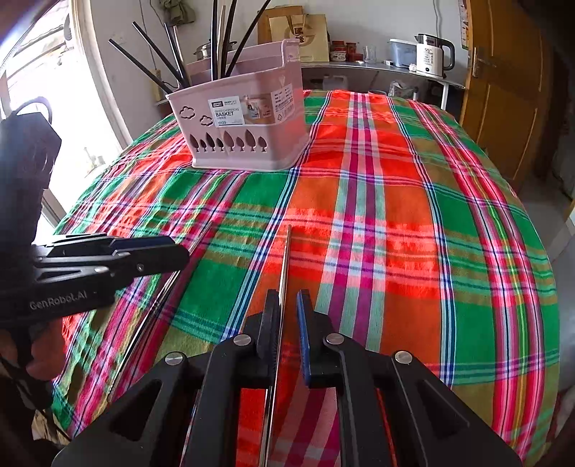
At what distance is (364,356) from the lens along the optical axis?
0.219 feet

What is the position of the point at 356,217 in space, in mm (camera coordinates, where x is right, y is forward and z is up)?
(56, 170, 19)

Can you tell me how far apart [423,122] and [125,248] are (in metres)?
0.456

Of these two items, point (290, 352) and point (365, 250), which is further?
point (365, 250)

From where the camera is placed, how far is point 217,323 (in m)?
0.133

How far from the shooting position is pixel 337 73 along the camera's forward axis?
3.539ft

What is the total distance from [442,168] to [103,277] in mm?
313

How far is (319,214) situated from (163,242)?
0.124 m

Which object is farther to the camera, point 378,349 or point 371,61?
point 371,61

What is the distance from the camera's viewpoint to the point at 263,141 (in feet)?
0.702

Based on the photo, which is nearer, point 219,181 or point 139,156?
point 219,181

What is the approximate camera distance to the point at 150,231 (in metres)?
0.199

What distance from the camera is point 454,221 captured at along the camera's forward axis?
0.152 meters

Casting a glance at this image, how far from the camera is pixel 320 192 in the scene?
19.4 cm

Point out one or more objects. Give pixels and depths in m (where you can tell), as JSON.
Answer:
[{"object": "white kettle", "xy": [433, 54]}, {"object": "red-green plaid cloth", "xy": [395, 216], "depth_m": 0.165}]

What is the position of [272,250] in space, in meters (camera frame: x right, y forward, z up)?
(-0.010, 0.163, -0.007)

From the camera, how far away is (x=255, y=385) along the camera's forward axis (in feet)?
0.213

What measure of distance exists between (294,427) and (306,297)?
74 millimetres
